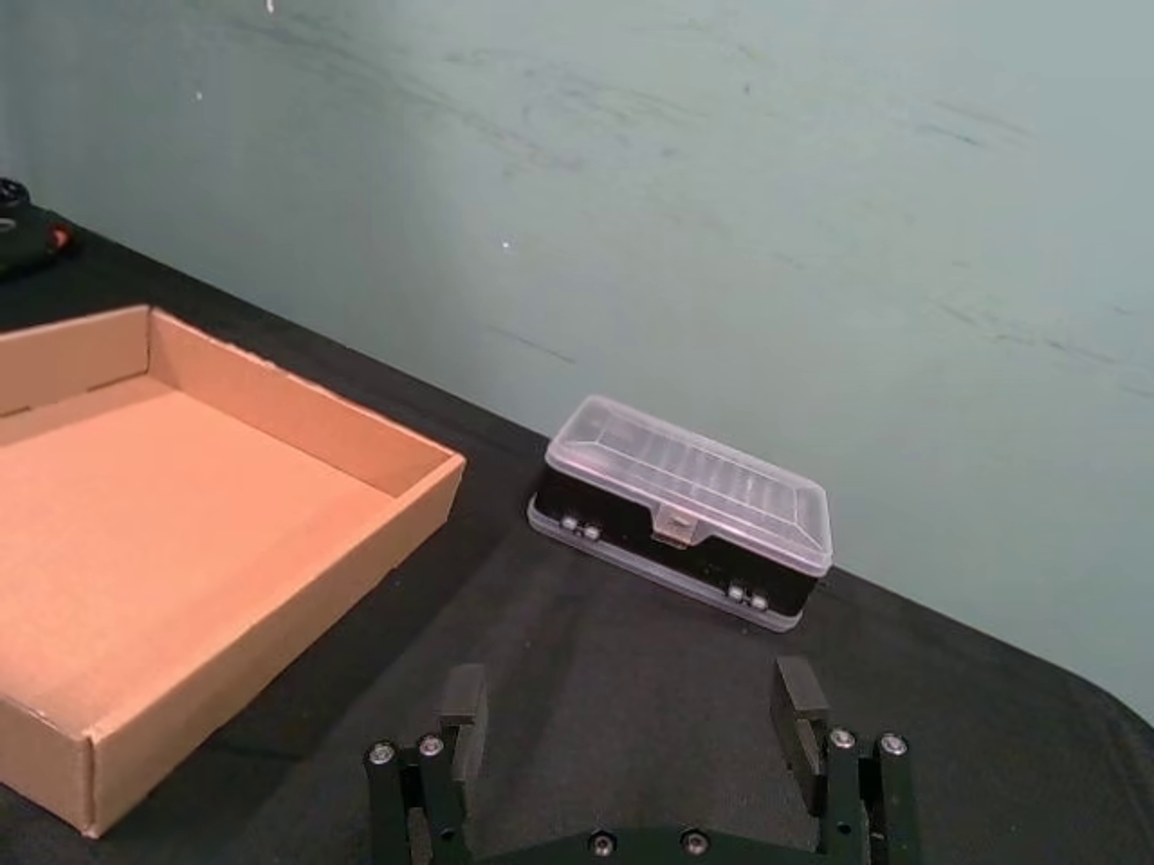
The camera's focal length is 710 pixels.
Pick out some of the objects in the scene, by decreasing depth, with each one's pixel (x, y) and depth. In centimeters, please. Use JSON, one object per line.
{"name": "clear plastic storage box", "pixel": [702, 518], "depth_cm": 35.5}
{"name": "cardboard box", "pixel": [184, 512], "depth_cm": 31.1}
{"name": "black device", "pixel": [859, 792], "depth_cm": 10.8}

